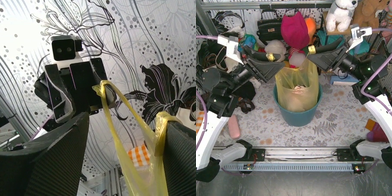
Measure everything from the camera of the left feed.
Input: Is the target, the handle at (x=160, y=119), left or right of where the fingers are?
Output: Right
